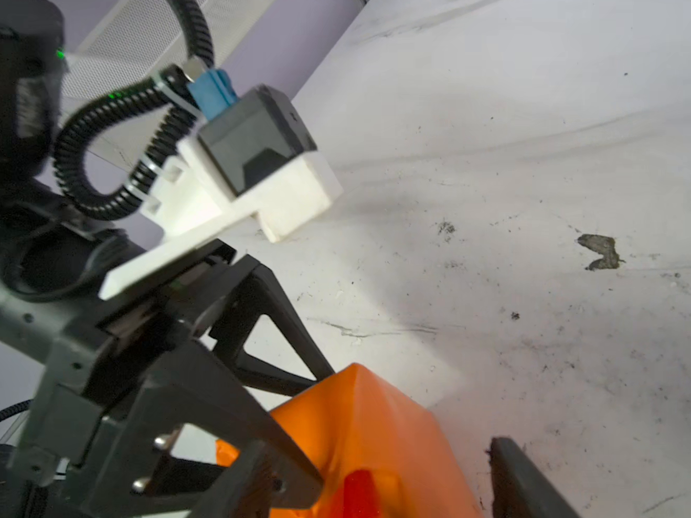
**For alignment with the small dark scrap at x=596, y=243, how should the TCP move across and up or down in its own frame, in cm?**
right: 16.3 and down: 2.0

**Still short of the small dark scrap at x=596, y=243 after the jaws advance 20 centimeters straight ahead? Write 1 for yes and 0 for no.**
0

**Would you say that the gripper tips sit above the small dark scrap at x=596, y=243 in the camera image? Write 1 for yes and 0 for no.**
0

